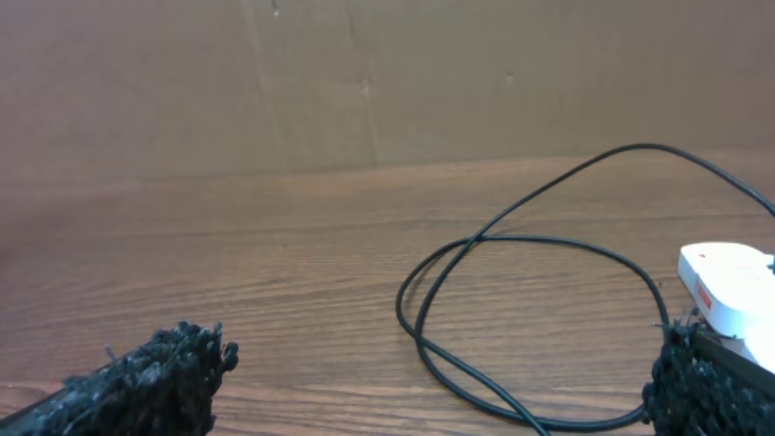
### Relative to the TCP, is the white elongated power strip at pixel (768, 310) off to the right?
Yes

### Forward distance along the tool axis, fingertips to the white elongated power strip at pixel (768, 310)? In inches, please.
5.6

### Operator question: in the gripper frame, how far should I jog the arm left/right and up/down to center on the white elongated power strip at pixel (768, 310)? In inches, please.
7.6 to the right, 4.4 down

